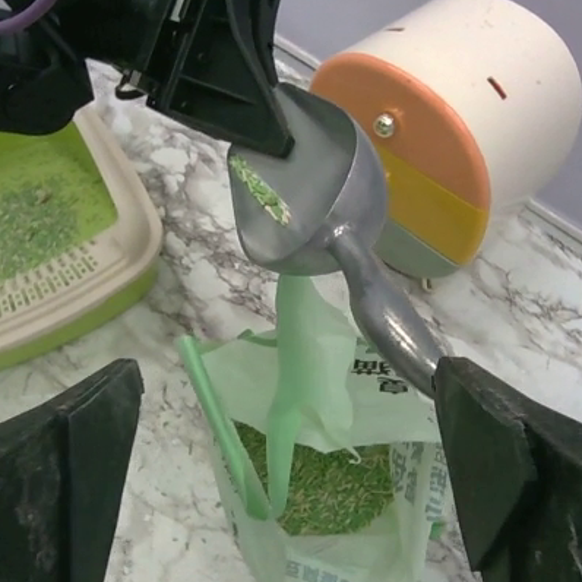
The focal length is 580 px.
Operator: Which would a lidar pulse from the camera bounce back from later: the cylinder at pixel (464, 89) or the metal scoop at pixel (331, 187)?
Robot: The cylinder.
Operator: If your gaze crosses the photo side to side and lands on the cylinder at pixel (464, 89) earlier than the metal scoop at pixel (331, 187), which edge is it heading toward, left or right?
Robot: Left.
Operator: Would a right-to-left scan of this photo reach the cylinder at pixel (464, 89) before the metal scoop at pixel (331, 187)?
Robot: Yes.
Operator: Is `depth(the metal scoop at pixel (331, 187)) - depth(the cylinder at pixel (464, 89))` negative or positive?
Robot: Negative.
